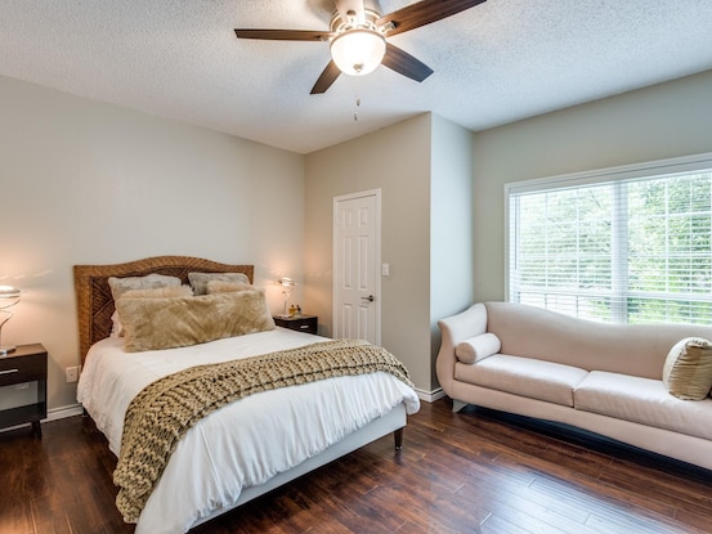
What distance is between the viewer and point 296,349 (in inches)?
98.9

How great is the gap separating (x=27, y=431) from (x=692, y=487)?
14.7 ft

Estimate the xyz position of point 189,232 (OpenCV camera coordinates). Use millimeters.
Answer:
(-1708, -356, 3774)

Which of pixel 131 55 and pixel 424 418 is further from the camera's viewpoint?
pixel 424 418

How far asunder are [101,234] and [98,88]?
47.5 inches

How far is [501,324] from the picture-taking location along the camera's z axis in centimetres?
364

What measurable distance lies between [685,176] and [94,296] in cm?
485

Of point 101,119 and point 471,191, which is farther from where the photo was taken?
point 471,191

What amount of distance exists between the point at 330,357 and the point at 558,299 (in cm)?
244

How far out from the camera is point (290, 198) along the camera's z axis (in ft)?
15.5

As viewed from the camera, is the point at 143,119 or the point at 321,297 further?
the point at 321,297

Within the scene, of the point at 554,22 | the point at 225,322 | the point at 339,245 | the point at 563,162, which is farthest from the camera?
the point at 339,245

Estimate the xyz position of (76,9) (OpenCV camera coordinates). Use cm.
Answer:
(-155, -143, 201)

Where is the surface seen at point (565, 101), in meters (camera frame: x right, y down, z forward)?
(1.82, -1.45, 3.35)

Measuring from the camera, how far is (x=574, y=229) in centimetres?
351

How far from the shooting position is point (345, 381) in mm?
2244

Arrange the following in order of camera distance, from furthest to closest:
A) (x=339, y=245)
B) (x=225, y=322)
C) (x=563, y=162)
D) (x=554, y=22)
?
(x=339, y=245) → (x=563, y=162) → (x=225, y=322) → (x=554, y=22)

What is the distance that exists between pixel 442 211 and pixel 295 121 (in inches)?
66.5

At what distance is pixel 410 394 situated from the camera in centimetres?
259

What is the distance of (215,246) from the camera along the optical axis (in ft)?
13.1

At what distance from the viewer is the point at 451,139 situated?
3.78m

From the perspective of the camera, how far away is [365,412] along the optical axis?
7.48ft

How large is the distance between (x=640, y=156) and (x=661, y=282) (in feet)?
3.37
